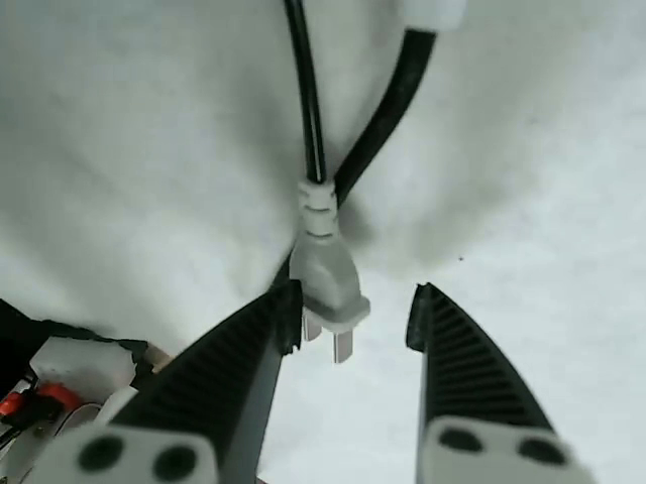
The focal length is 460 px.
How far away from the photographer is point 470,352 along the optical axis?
100 millimetres

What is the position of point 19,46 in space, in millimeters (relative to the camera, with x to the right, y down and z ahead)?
(-74, -47, 114)

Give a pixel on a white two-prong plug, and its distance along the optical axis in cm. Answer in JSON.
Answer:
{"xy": [325, 286], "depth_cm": 11.9}

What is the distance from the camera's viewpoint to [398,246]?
4.97 inches

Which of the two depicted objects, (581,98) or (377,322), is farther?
(377,322)

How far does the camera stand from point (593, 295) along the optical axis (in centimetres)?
12.0

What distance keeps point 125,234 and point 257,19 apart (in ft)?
0.304

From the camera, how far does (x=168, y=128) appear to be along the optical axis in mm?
119

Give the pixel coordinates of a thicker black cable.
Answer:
[389,112]

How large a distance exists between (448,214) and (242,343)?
2.32 inches

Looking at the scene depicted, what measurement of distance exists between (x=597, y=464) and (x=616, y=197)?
0.130 metres

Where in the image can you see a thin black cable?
[304,91]

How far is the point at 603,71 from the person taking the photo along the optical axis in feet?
0.273

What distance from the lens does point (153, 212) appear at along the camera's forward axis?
0.473 ft

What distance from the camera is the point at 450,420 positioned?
7.9 cm

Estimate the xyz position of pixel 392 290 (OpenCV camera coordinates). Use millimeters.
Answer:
(23, 17, 139)

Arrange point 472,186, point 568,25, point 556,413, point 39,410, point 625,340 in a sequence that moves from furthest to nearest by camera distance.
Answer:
point 39,410 > point 556,413 > point 625,340 > point 472,186 > point 568,25

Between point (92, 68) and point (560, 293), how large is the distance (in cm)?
13.2

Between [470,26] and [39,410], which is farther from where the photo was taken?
[39,410]

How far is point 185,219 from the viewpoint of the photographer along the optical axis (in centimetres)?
14.2
